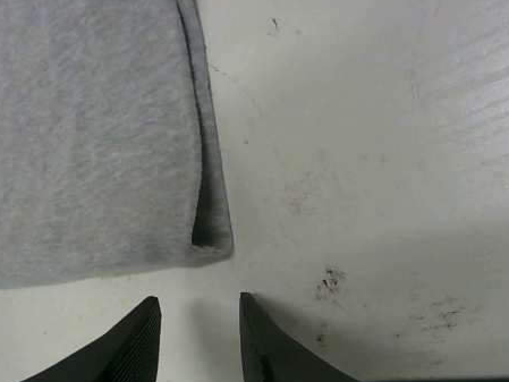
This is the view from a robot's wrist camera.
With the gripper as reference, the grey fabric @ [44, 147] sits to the left.
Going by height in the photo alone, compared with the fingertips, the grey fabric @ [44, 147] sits higher.
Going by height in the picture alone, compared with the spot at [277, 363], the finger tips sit higher.
